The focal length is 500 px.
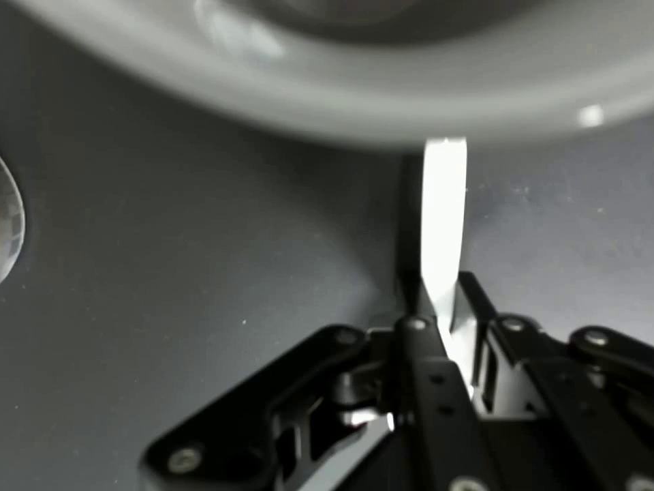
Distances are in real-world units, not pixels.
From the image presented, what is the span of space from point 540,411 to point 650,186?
11.3 cm

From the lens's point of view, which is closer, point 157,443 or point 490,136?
point 157,443

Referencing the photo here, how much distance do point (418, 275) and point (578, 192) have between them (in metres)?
0.062

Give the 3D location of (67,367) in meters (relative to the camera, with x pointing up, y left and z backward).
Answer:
(-0.045, 0.095, -0.188)

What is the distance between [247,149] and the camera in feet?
0.528

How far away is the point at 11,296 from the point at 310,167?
0.114 metres

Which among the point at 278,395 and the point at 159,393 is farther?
the point at 159,393

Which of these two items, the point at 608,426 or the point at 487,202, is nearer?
the point at 608,426

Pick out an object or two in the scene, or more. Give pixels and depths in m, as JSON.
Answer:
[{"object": "white spoon", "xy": [444, 211], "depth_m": 0.159}]

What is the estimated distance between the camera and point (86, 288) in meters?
0.177

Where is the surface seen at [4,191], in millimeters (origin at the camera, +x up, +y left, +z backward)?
(17, 98, -158)

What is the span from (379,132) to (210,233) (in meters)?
0.065

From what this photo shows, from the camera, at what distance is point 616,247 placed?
0.172 m

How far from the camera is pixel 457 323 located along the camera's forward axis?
157mm

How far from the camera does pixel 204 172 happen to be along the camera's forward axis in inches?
6.44

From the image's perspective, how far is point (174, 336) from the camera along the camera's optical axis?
184mm

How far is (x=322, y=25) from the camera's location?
14.0cm

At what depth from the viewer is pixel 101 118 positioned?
15.8cm
